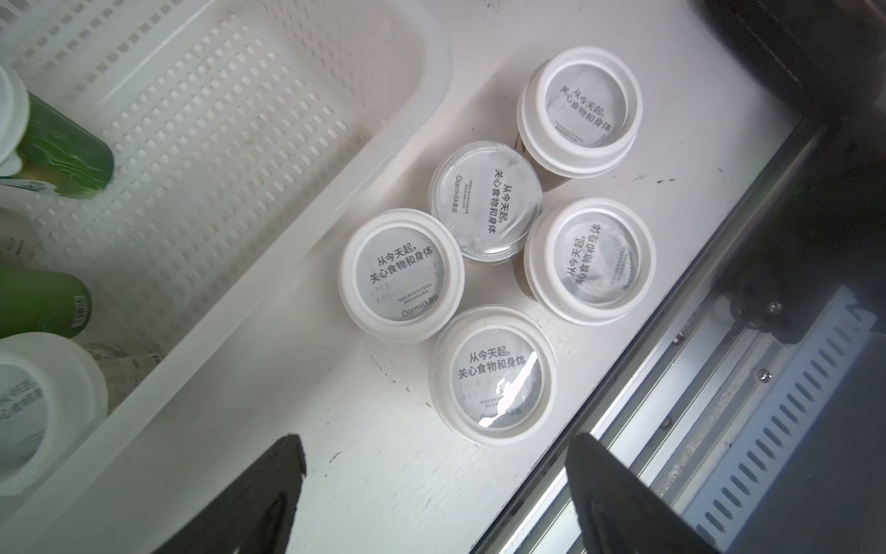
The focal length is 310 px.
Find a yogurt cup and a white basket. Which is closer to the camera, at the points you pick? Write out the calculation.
Yogurt cup: pixel (401, 272), depth ≈ 17.6 cm
White basket: pixel (254, 106), depth ≈ 25.1 cm
Depths: 17.6 < 25.1
Answer: yogurt cup
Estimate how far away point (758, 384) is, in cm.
24.3
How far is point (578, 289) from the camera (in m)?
0.17
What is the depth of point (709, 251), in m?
0.25
